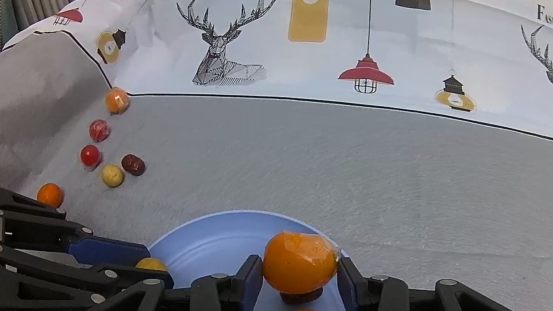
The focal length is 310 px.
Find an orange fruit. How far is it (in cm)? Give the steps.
Location: (299, 263)
Opposite edges: (296, 294), (302, 233)
Size in the image = √((302 - 296)² + (294 - 233)²) = 61 px
Real size ≈ 2.9 cm
Depth = focal length · real size / size in the image = 310 · 2.9 / 61 = 14.7 cm
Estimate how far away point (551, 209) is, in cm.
27.1
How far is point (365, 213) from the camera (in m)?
0.286
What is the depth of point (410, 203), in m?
0.291
